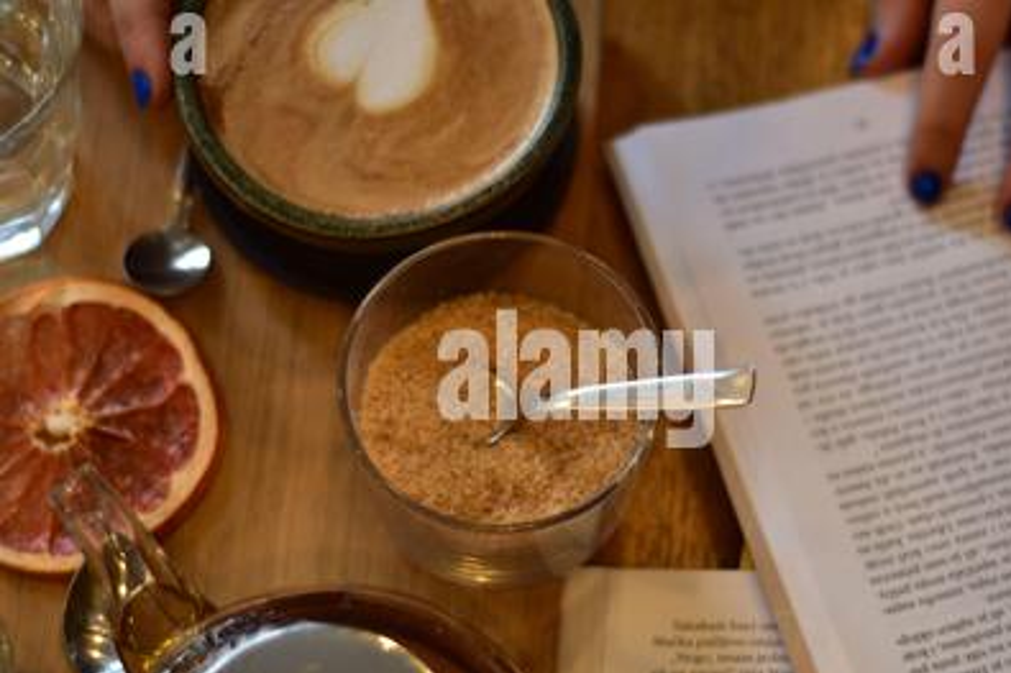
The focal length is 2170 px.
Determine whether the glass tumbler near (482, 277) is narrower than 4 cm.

No

